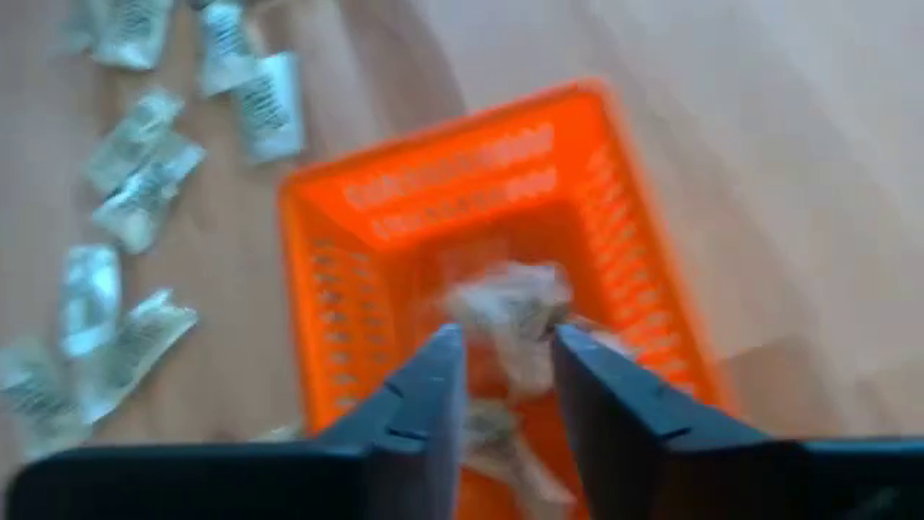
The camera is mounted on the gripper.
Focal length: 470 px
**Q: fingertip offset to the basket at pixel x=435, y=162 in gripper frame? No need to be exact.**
Left by 23 millimeters, then up by 31 millimeters, then forward by 70 millimeters.

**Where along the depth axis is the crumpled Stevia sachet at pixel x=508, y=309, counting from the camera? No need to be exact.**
168 millimeters.

